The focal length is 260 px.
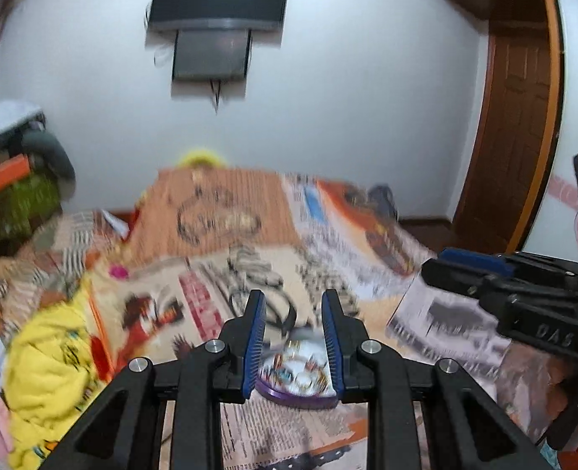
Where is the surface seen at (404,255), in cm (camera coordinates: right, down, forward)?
(30.6, 5.4, 63.9)

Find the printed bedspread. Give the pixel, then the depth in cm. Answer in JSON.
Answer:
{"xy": [220, 223], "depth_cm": 65.5}

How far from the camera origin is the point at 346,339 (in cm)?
8.6

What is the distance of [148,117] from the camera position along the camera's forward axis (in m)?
1.180

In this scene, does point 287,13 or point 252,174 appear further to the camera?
point 287,13

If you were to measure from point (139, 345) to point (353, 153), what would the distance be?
160.8cm

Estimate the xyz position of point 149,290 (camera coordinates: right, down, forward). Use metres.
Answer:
(-0.248, 0.097, 0.402)

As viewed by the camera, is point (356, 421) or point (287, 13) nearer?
point (356, 421)

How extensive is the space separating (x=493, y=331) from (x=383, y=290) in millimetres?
216

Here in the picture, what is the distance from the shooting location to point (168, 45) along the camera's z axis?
1002 mm

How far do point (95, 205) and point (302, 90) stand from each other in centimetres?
147.5

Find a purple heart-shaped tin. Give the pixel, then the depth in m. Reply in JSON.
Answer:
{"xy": [295, 395], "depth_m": 0.233}

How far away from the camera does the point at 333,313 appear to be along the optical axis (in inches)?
3.96

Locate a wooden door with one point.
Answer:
(513,139)

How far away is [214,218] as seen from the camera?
658mm

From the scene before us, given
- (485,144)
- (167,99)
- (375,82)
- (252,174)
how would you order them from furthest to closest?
(485,144), (375,82), (167,99), (252,174)

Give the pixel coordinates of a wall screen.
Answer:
[215,0]

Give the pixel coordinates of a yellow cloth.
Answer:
(47,361)

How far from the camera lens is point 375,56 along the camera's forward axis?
1.285m

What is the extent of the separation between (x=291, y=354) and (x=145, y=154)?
143.6 centimetres

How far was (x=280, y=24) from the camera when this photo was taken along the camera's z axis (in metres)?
1.037

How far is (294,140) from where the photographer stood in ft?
4.830
